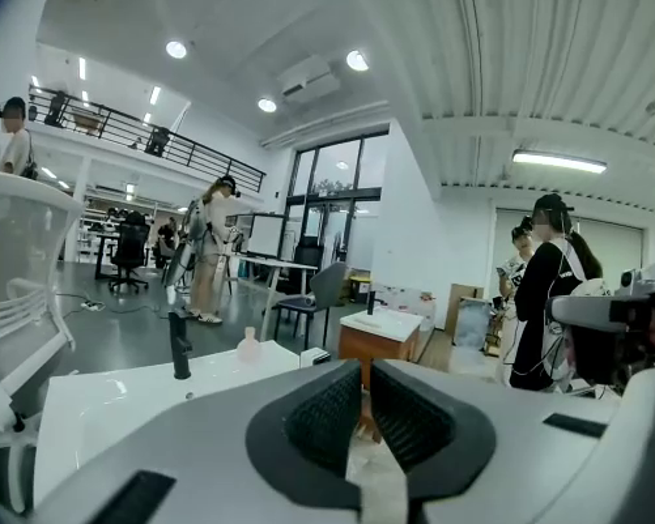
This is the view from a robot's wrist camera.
What's the distance from my viewpoint to point [459, 243] (centimeters)? Round it. Answer in a sentence. -> I'd say 314 centimetres.
What's the distance from my viewpoint to point [480, 141] (centimeters)? Round it. Answer in a sentence. -> I'd say 180 centimetres.
What's the distance from my viewpoint to point [326, 229] (centimeters)? Round it. Answer in a sentence. -> I'd say 532 centimetres.
What's the distance from my viewpoint to point [476, 320] (centimeters)? Round it. Answer in a sentence. -> I'd say 246 centimetres.
